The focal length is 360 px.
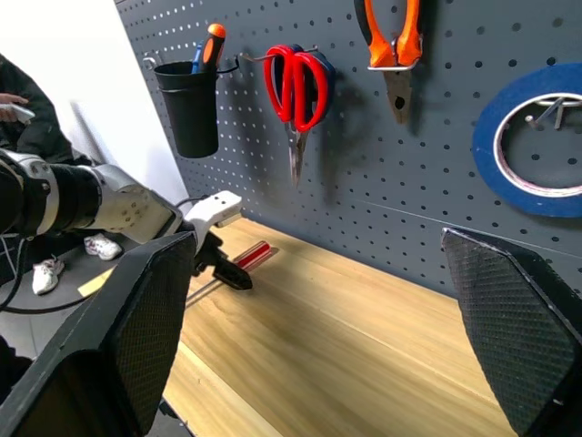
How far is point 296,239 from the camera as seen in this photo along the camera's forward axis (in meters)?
0.588

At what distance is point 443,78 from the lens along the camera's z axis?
0.305 m

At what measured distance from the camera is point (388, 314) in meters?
0.420

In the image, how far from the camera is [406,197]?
39.8 cm

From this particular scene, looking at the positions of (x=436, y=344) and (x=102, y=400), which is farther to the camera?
(x=436, y=344)

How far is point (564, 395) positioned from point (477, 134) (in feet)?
0.920

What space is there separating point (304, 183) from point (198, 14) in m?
0.275

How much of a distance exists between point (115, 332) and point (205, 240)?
40.0 cm

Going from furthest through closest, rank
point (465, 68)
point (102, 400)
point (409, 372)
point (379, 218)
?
point (379, 218) > point (409, 372) > point (465, 68) > point (102, 400)

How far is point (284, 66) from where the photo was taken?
0.387 metres

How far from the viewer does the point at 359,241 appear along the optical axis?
49.6 centimetres

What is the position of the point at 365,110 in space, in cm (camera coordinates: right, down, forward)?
(8.2, -11.1, 37.9)

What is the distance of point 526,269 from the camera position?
0.069 metres

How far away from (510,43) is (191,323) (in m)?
0.446

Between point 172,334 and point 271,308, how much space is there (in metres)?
0.396

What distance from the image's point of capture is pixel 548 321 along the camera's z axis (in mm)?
62

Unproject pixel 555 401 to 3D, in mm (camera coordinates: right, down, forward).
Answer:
(46, 32, 61)

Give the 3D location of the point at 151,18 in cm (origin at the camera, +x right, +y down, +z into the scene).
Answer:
(-22.3, -32.2, 58.2)

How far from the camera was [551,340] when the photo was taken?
61 millimetres

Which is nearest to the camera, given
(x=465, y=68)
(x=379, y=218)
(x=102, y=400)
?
(x=102, y=400)

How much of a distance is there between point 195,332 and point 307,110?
30.4 centimetres

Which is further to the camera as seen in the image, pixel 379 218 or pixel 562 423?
pixel 379 218

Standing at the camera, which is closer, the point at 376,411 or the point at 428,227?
the point at 376,411
